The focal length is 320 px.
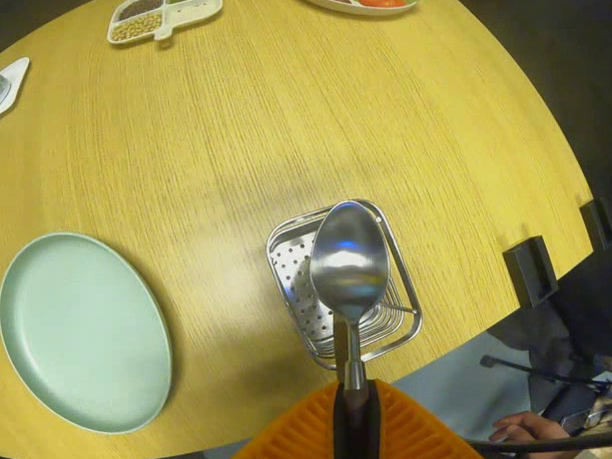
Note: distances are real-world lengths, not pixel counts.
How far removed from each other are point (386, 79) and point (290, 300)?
30.4cm

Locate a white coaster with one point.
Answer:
(2, 101)

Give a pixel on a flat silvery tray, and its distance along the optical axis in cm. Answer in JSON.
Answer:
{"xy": [295, 269], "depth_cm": 25.5}

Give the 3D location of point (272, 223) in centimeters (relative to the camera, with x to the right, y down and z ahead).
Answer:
(-3.0, -0.6, 28.7)

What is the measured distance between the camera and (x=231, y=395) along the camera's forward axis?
0.810 feet

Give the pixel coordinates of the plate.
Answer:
(83, 332)

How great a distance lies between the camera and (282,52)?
0.329 metres

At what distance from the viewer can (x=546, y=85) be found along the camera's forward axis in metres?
0.369

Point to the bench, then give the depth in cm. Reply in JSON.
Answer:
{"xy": [232, 135], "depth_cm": 30.0}

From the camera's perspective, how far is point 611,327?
536 millimetres

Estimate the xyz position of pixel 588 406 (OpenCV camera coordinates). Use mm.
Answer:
(826, 611, 529)

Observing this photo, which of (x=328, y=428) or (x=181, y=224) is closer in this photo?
(x=328, y=428)

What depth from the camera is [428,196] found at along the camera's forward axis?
314 mm

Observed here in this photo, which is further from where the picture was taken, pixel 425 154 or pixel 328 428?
pixel 425 154

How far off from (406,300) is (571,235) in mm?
288

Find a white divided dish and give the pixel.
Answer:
(167, 9)

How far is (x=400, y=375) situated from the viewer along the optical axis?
10.58 inches

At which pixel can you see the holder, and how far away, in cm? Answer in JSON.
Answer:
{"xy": [393, 327], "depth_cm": 25.9}

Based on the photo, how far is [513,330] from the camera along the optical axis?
42.19 inches

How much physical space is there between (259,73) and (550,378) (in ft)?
4.636

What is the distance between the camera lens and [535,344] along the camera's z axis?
41.46 inches

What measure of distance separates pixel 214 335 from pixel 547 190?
0.445 metres
